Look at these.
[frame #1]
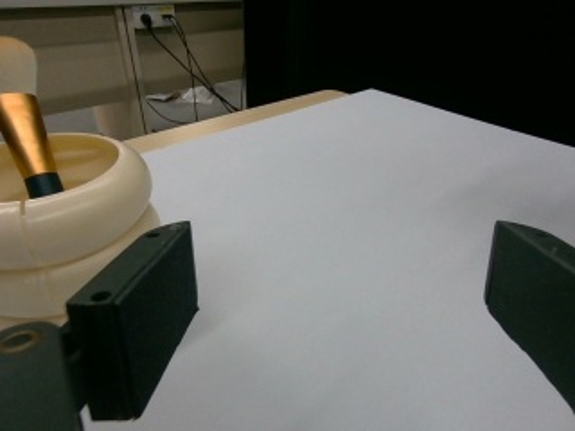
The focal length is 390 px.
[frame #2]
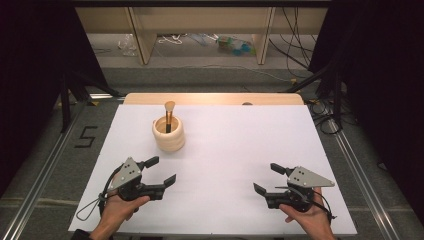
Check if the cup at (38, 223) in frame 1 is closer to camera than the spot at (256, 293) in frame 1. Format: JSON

{"value": true}

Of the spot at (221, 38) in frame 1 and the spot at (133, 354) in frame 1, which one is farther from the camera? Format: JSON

{"value": "spot at (221, 38) in frame 1"}

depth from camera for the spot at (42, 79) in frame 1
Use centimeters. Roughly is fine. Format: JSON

{"value_cm": 137}

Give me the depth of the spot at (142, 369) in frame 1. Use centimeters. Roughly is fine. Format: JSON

{"value_cm": 7}

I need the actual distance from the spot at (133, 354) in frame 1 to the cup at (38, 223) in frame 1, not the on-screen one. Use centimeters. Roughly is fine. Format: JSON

{"value_cm": 14}

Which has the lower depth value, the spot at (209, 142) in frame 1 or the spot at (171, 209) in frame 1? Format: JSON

{"value": "spot at (171, 209) in frame 1"}

